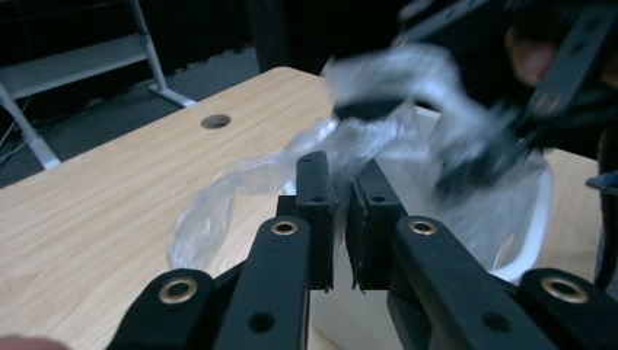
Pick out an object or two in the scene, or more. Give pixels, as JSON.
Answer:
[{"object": "clear plastic bag", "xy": [241, 185]}]

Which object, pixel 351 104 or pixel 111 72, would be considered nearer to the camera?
pixel 351 104

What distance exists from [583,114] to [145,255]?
351mm

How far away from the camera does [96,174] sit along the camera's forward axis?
0.42 m

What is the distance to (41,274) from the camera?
11.95 inches

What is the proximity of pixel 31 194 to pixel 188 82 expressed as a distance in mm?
1925

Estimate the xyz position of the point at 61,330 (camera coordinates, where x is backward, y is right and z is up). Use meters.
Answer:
(-0.262, -0.206, -0.131)

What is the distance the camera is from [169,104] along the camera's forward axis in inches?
76.93

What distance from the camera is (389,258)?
82mm

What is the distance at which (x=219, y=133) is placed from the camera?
0.50 m

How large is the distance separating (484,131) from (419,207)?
3.1cm

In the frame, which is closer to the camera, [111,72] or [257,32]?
[257,32]

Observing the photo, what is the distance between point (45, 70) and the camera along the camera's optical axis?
1.57 m

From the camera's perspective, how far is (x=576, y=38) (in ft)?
0.33

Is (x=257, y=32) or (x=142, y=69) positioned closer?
(x=257, y=32)

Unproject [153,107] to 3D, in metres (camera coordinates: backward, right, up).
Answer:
(-1.923, -0.941, 0.411)

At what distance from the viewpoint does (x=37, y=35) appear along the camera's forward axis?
5.123 ft

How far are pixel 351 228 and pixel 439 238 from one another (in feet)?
0.09
